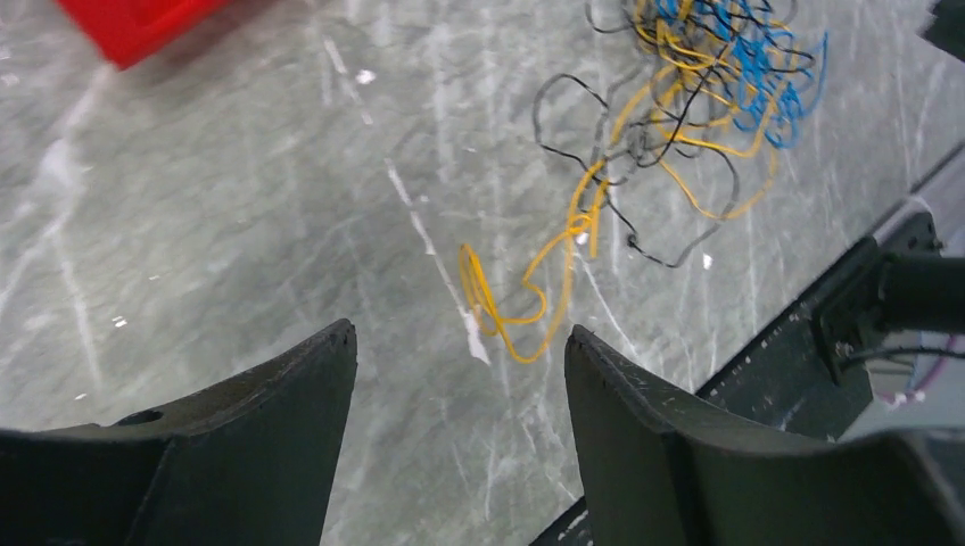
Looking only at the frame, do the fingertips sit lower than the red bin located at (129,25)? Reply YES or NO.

YES.

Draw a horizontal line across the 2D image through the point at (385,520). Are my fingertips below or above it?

Above.

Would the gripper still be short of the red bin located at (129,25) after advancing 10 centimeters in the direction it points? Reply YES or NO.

NO.

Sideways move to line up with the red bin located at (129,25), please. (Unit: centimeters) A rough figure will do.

Left 11 centimeters.

